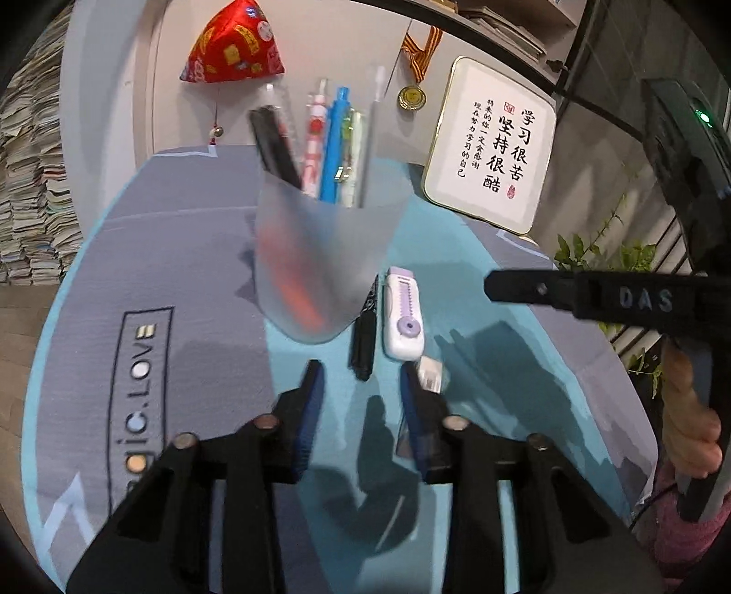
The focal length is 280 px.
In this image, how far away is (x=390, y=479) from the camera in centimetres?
12.1

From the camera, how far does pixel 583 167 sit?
597 millimetres

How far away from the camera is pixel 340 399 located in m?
0.147

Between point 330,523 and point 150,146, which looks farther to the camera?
point 150,146

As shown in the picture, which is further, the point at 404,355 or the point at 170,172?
the point at 170,172

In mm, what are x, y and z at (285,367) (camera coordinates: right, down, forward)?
(-46, 39, 151)

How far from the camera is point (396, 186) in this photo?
137 millimetres

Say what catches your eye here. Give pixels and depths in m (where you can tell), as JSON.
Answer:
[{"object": "gold medal", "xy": [412, 97], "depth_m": 0.508}, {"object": "red bag", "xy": [231, 46]}, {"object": "mat", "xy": [192, 256], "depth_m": 0.184}, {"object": "pink sleeve", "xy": [685, 539]}]

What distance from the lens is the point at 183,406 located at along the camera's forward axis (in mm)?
115

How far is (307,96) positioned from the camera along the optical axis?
0.470 meters

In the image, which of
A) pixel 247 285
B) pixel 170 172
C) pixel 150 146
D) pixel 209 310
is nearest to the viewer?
pixel 209 310

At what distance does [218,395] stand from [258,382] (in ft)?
0.078

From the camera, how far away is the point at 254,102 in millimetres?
447

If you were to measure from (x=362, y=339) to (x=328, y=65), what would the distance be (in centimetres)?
56.9

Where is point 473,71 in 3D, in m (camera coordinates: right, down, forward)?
(0.152, -0.324, 0.281)

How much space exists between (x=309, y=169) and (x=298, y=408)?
11.9 centimetres

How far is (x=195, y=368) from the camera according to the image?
5.18 inches

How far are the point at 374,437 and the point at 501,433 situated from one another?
0.088 m
